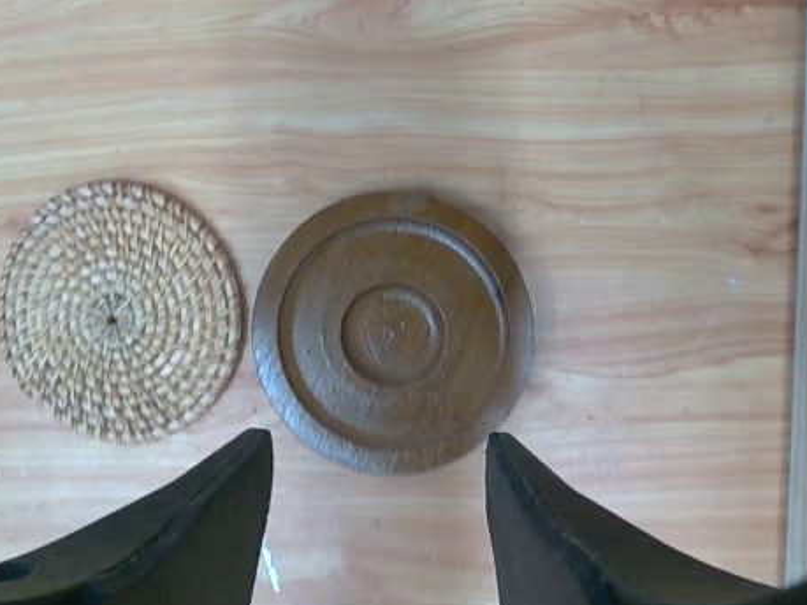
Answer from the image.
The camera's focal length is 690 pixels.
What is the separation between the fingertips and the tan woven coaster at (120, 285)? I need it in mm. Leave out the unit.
178

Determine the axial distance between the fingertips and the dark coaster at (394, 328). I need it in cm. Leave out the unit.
10.1

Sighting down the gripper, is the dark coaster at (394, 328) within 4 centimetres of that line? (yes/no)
No.

